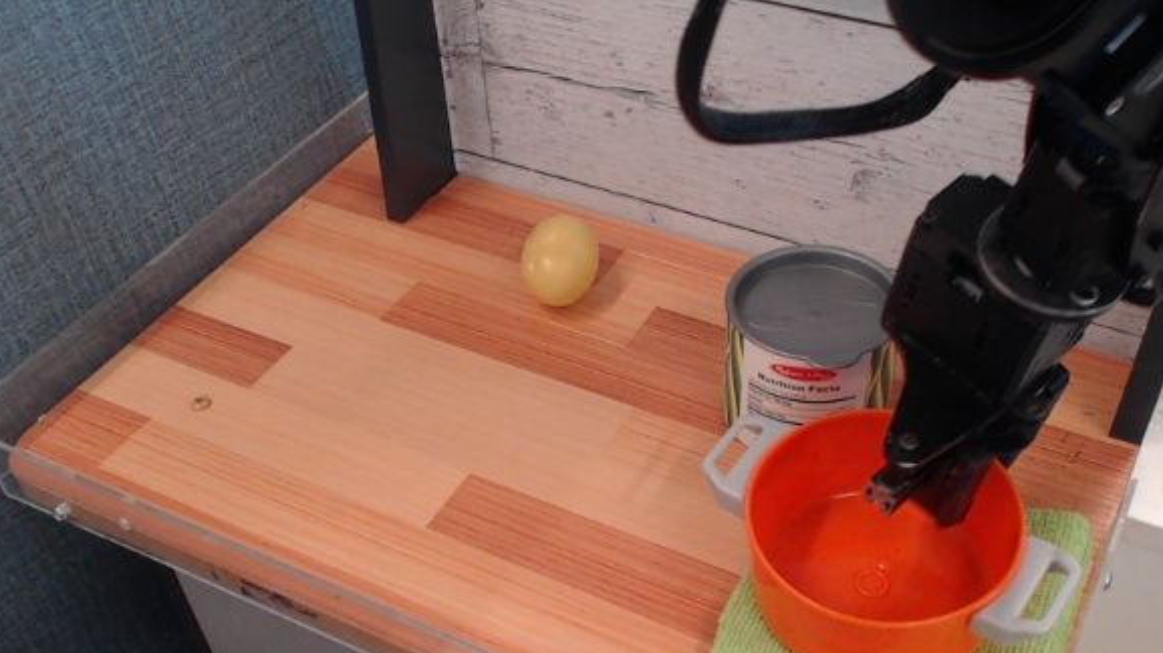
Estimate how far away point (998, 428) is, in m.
0.40
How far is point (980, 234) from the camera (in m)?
0.33
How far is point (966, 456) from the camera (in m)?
0.36
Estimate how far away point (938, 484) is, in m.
0.37
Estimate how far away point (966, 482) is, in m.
0.37
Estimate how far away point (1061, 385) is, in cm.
37.9
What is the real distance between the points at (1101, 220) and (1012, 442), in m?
0.12
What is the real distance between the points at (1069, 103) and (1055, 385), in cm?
14.7
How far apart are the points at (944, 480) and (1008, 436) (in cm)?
4.2
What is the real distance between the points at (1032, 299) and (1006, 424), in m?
0.09
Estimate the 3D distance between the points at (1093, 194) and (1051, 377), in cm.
9.7
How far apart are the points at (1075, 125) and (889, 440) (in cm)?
9.5
